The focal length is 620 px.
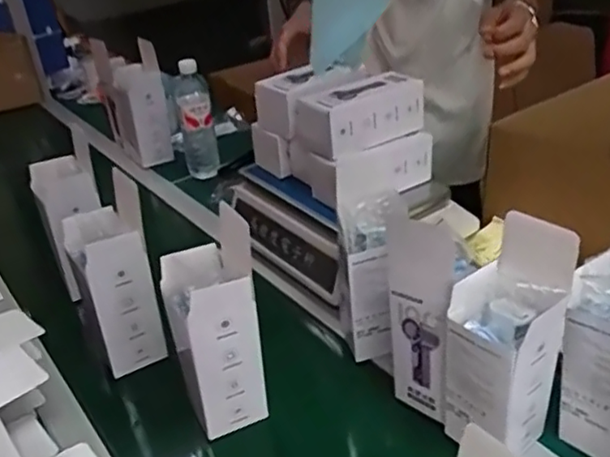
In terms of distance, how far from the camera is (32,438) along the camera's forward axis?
590 mm

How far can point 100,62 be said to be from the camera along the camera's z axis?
49.76 inches

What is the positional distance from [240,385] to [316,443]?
1.295 feet

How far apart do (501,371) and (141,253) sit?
0.406 meters

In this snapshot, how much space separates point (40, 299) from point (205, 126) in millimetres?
487

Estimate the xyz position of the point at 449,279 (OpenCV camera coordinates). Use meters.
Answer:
(0.133, 0.047, 0.570)

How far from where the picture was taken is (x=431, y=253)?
585 millimetres

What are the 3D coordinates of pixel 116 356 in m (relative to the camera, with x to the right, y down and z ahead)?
(-0.232, 0.158, 0.760)

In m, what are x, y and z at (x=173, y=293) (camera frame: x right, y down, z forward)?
(-0.138, 0.068, 0.648)

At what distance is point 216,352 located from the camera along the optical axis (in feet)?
2.048

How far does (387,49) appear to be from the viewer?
1025mm

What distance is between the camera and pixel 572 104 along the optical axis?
977mm

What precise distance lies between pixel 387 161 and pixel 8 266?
2.594 ft

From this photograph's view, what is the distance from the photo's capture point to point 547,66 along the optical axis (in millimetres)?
1929

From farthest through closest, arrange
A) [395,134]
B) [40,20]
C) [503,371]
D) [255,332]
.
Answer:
[40,20]
[395,134]
[255,332]
[503,371]

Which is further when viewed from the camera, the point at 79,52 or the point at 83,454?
the point at 79,52

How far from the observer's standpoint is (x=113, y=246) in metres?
0.679

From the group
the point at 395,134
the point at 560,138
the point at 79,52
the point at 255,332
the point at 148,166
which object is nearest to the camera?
the point at 255,332

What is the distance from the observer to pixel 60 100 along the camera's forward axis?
1.649 m

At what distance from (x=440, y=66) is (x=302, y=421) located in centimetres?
61.9

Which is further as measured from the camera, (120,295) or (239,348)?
(120,295)

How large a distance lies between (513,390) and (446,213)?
393 mm
